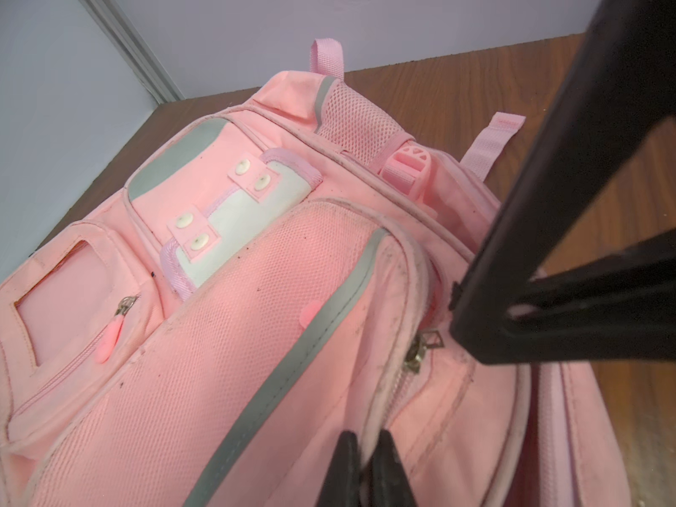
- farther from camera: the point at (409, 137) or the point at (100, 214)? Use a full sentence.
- Between the point at (100, 214) and the point at (409, 137), the one that lies farther from the camera is the point at (100, 214).
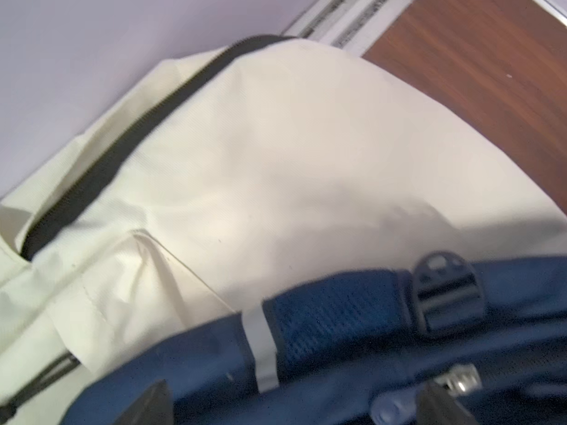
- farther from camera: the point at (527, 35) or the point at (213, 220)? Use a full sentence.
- Between the point at (213, 220) and the point at (527, 35), the one that lies farther from the camera is the point at (527, 35).
